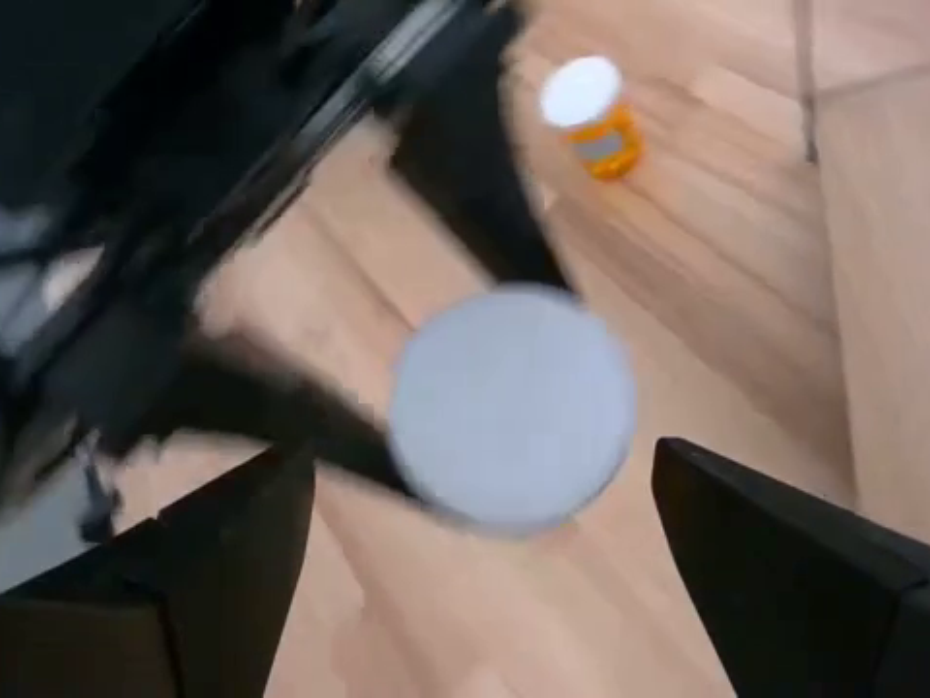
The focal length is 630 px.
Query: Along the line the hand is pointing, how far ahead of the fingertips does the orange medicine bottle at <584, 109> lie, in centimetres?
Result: Around 27.8 centimetres to go.
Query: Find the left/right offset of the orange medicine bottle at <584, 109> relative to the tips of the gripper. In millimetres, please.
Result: Roughly 75 millimetres to the right.
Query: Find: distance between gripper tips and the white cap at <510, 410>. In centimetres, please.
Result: 1.0 centimetres.
